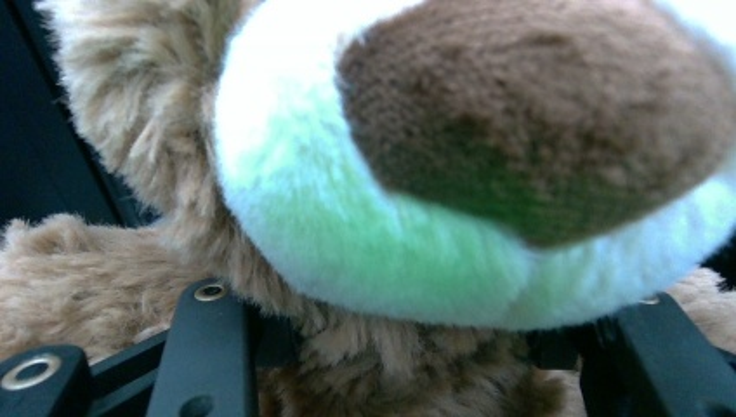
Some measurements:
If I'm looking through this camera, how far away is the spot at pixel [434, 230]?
About 50 mm.
